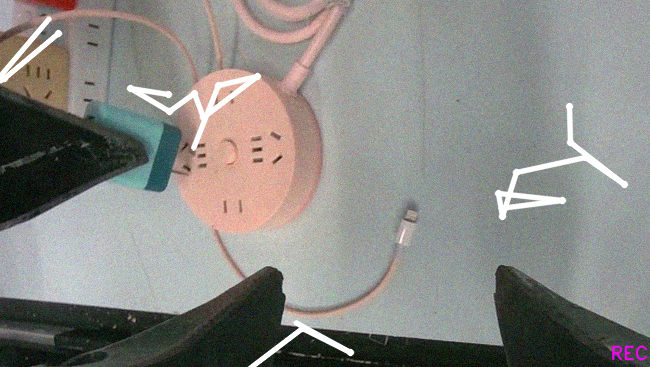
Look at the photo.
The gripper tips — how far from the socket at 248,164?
16 cm
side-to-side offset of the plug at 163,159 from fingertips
Left by 13 cm
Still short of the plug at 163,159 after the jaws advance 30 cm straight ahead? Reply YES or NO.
NO
